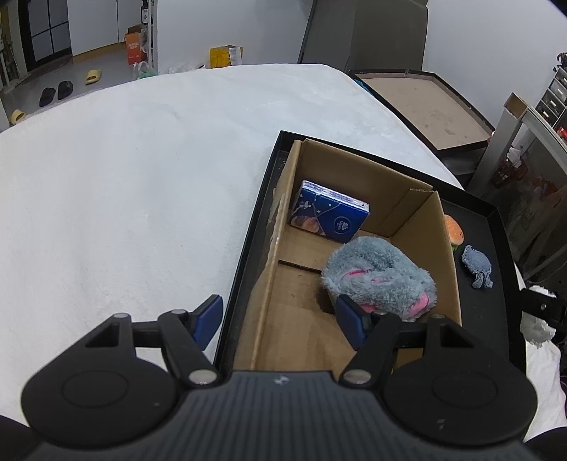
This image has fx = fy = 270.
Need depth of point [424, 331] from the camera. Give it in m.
0.083 m

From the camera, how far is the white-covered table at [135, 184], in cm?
29.5 cm

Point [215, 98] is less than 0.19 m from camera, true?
no

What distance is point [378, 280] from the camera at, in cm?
19.0 cm

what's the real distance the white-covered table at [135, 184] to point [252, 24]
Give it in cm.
139.4 cm

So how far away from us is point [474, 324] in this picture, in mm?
265 mm

